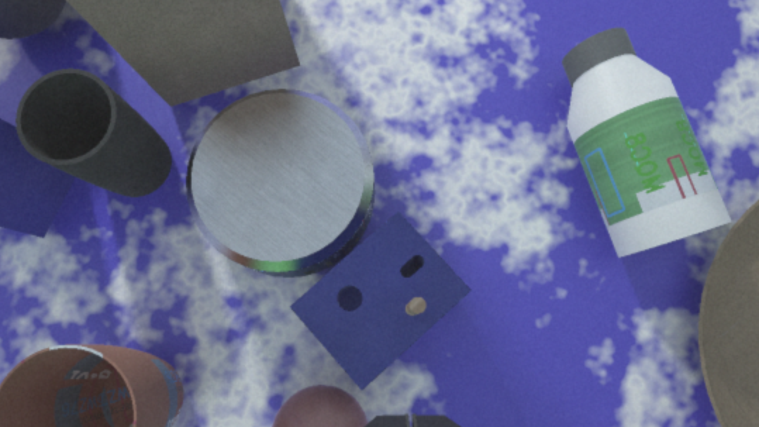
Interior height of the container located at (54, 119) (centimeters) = 5.3 cm
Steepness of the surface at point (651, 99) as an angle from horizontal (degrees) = 3 degrees
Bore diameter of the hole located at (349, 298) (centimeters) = 1.1 cm
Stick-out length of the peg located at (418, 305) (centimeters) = 3.6 cm
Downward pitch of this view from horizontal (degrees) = 77 degrees
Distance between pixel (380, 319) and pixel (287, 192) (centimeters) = 6.9 cm
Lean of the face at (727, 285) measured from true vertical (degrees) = 66 degrees
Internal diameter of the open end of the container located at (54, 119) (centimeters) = 3.7 cm
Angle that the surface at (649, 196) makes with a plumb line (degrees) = 55 degrees
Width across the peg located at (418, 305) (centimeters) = 0.6 cm
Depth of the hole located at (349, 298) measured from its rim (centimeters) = 0.8 cm
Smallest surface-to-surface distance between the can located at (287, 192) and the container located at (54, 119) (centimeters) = 2.1 cm
